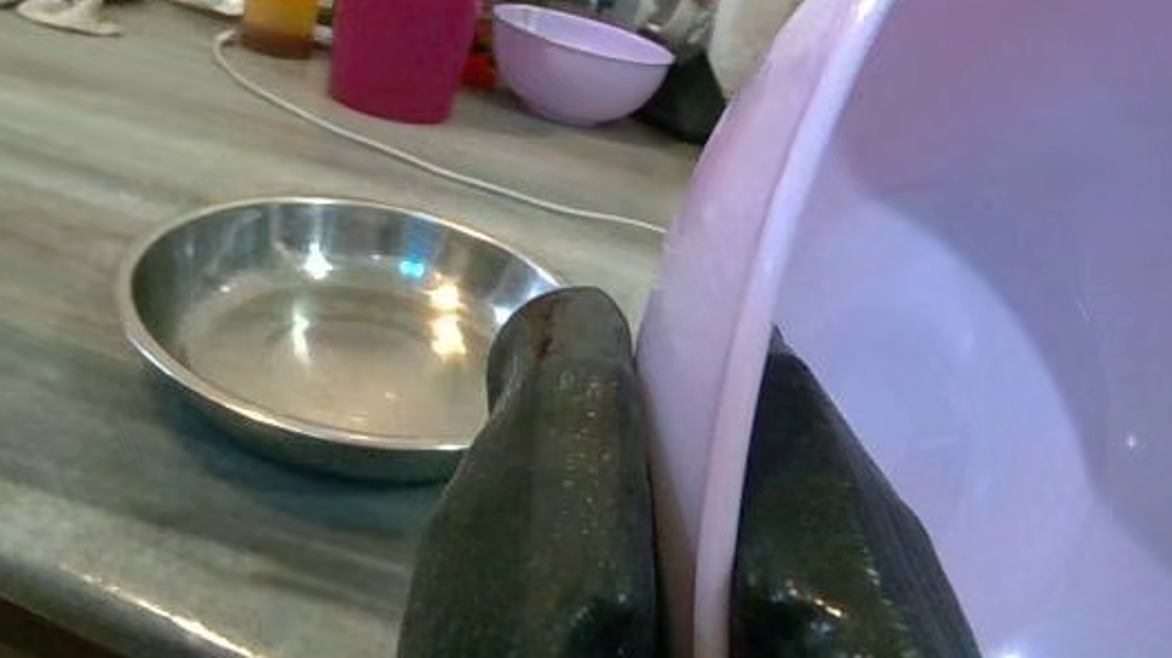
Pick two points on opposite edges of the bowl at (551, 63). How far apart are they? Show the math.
Physical size ~ 12.6 cm
Edge pixels: (494, 49), (657, 90)
Size in pixels = sqrt((657 - 494)**2 + (90 - 49)**2) = 168 px
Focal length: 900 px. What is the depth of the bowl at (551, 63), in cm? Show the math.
Distance = focal length * physical size / size in pixels = 900 * 12.6 / 168 = 67.5 cm
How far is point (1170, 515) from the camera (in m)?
0.139
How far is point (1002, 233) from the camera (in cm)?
13.0
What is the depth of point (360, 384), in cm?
30.5
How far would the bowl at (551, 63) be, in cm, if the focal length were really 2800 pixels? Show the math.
Distance = focal length * physical size / size in pixels = 2800 * 12.6 / 168 = 210.0 cm
